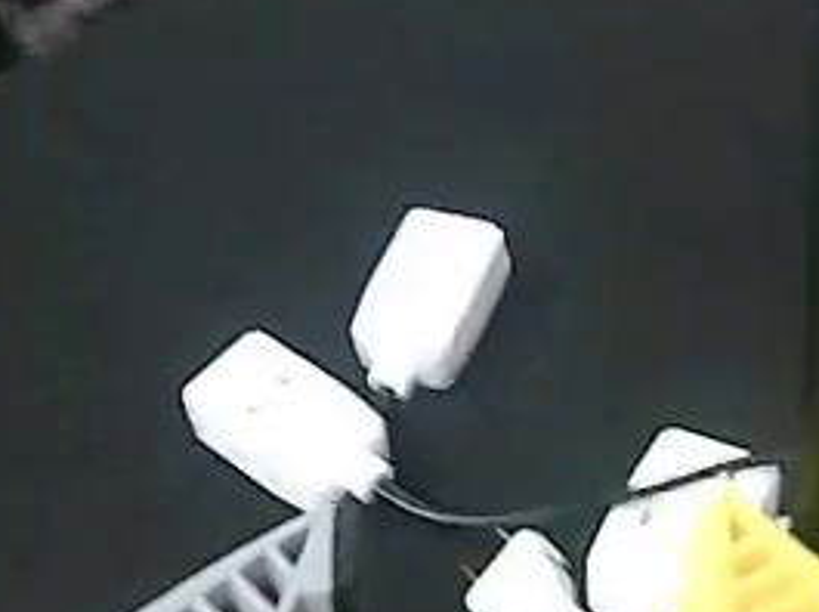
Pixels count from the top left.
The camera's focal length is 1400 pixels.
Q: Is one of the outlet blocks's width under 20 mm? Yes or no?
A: No
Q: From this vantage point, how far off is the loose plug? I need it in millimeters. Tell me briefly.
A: Roughly 320 mm from the viewpoint.
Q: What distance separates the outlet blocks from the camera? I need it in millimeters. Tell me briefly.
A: 355 mm.
